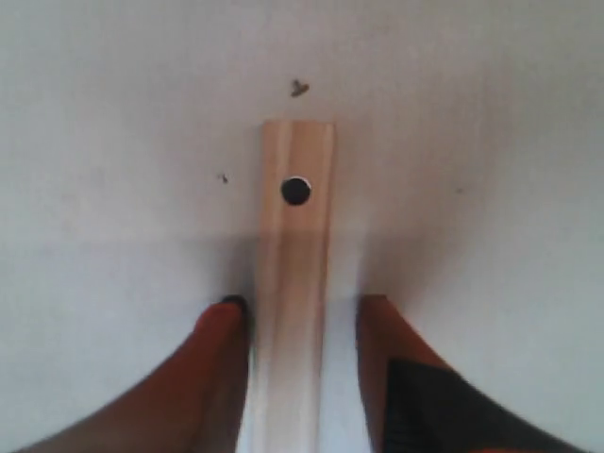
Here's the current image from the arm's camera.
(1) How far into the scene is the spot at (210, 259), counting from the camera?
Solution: 0.124 metres
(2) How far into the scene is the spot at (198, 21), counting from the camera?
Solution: 0.120 metres
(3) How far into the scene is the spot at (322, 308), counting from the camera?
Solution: 0.115 metres
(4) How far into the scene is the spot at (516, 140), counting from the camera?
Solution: 0.120 metres
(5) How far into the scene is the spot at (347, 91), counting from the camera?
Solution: 0.119 metres
